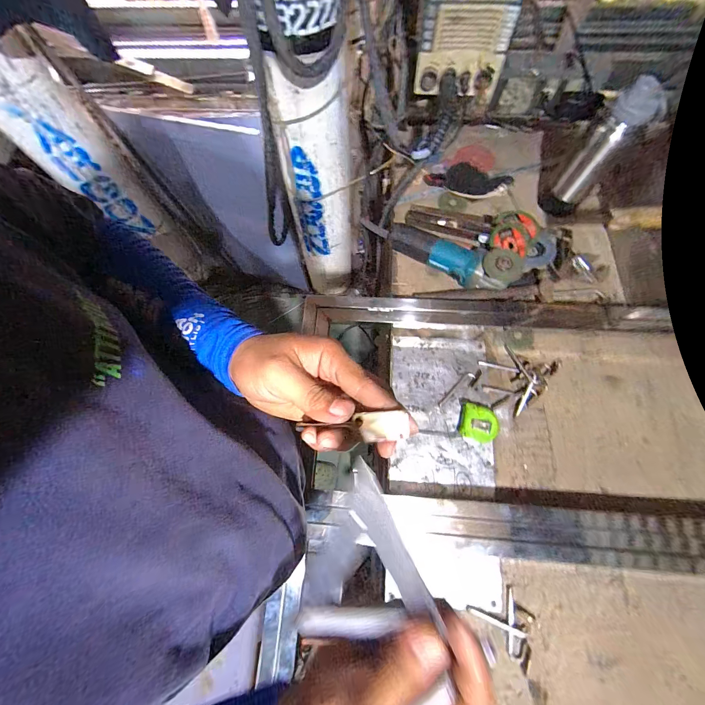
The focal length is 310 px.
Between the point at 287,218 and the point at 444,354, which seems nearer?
the point at 444,354

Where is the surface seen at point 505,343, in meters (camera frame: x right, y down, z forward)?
(0.316, -0.019, 0.643)

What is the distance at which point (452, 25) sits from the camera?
51.8cm

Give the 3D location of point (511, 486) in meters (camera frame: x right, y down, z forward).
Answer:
(0.285, 0.239, 0.556)

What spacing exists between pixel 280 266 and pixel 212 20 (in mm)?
879

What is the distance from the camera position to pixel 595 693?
45.5cm

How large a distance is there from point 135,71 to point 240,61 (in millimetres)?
394

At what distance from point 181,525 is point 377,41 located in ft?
3.537

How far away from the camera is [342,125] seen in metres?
0.814

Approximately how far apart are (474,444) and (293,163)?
863 mm

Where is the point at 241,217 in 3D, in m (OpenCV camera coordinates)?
(-0.454, -0.554, 1.273)

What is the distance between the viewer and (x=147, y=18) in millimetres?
1193

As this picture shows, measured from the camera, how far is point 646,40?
1.121 m

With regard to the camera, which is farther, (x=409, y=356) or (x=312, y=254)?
(x=312, y=254)

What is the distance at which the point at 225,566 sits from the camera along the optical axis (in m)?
0.241

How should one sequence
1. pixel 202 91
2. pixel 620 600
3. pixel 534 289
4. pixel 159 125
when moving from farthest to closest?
1. pixel 202 91
2. pixel 159 125
3. pixel 534 289
4. pixel 620 600

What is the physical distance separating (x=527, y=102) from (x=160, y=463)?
36.55 inches

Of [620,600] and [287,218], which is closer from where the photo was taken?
[620,600]

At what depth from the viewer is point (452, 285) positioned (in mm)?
689

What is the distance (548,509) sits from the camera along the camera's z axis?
50.1 centimetres

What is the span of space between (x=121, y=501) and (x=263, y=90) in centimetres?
89.6

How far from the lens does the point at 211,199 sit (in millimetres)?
1239

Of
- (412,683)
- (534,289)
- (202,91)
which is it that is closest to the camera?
(412,683)
